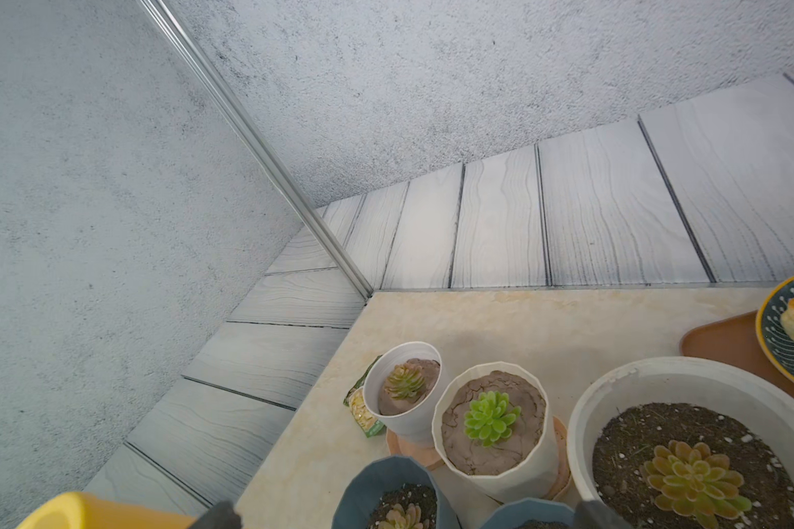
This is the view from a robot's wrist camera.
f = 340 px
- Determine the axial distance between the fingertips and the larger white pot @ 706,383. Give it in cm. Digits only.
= 18.4
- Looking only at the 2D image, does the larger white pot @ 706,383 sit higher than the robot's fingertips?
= yes
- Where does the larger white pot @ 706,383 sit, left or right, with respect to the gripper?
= right
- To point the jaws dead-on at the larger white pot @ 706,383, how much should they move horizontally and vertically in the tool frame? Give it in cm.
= right 25.8; down 10.0
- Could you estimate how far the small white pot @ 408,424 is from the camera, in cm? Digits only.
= 47.7
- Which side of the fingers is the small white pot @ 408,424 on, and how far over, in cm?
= left 0.5
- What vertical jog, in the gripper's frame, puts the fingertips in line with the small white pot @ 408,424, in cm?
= down 25.6
